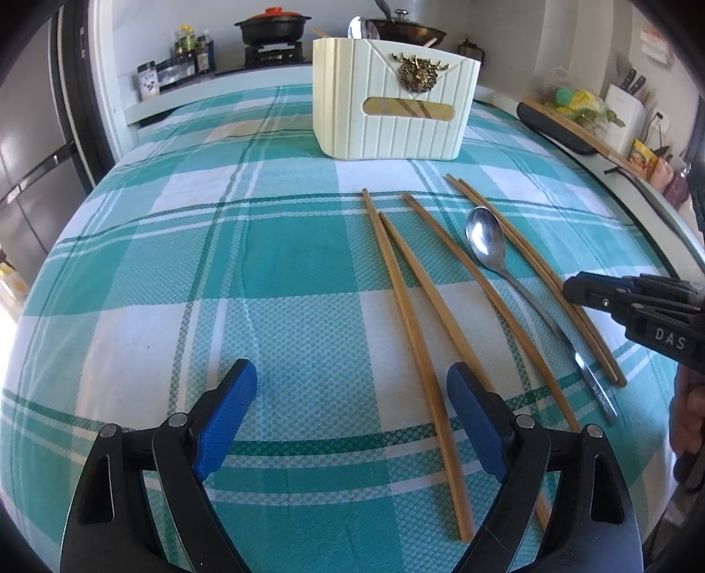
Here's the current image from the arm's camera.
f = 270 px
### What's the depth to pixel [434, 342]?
130 millimetres.

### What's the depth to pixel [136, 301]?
134 millimetres.

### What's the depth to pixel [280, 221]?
183 millimetres.

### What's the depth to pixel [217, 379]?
112 millimetres.

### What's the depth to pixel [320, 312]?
139 millimetres.

